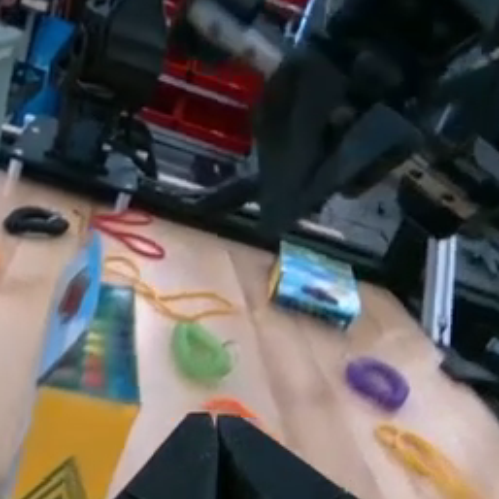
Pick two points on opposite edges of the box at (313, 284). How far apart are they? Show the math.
Actual size ≈ 7.9 cm
Edge pixels: (271, 269), (359, 301)
Size in the image = sqrt((359 - 271)^2 + (301 - 269)^2) = 94 px
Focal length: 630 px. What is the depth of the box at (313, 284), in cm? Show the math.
Depth = focal length * actual size / size in the image = 630 * 7.9 / 94 = 52.9 cm
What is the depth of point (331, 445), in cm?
36.9
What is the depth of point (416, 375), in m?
0.504
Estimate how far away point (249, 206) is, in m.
0.675
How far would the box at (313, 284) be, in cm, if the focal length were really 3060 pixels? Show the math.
Depth = focal length * actual size / size in the image = 3060 * 7.9 / 94 = 257.2 cm
